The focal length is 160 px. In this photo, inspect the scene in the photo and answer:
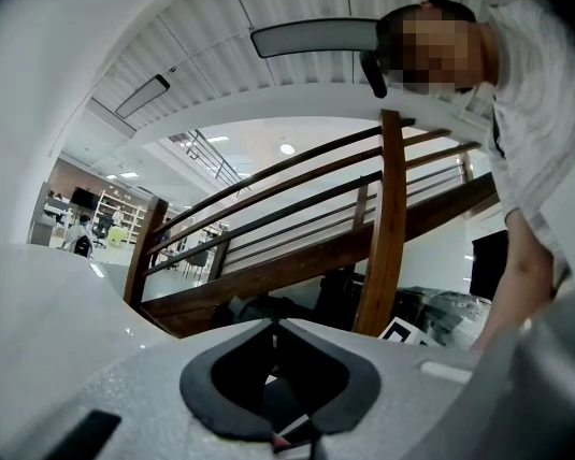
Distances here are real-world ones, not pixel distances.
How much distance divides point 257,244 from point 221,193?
57.11 inches

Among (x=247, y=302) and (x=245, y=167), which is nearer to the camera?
(x=247, y=302)

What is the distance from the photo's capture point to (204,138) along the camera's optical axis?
3734 millimetres

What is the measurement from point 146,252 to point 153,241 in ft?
0.421

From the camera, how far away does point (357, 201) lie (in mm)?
2343

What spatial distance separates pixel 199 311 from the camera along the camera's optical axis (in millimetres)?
1087

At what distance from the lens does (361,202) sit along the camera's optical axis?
2318 millimetres

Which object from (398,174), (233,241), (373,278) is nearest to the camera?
(373,278)

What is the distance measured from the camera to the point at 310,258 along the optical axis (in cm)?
101.9

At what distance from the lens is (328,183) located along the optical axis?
267.6 centimetres

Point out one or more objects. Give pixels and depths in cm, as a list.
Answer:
- wooden stair rail [392, 216]: 82.7 cm

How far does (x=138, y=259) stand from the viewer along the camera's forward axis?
3.938ft

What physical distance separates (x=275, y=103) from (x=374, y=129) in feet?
3.041

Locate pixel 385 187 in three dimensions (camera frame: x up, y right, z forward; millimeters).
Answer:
(253, 576, 881)

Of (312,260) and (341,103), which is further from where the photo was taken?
(341,103)

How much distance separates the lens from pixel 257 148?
4556 millimetres

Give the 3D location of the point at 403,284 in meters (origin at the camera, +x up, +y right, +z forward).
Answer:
(-0.708, 1.578, 1.895)

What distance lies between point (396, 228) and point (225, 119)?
191.4cm
